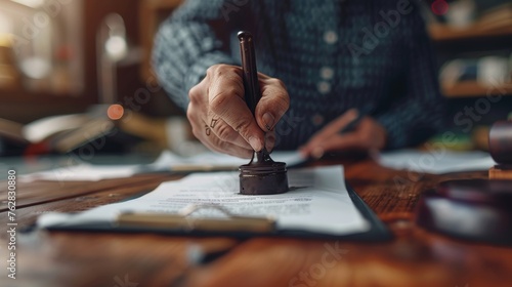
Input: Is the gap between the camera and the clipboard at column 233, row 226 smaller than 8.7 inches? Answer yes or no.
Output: No
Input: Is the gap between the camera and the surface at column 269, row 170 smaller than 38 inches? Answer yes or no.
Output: Yes
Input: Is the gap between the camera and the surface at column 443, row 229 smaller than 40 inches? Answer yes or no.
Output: Yes
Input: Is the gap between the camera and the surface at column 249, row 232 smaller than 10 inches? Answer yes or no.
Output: No
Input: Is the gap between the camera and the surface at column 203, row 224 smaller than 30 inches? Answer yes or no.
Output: Yes
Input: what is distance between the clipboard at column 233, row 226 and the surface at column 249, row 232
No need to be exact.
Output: Just about 0.01 metres.
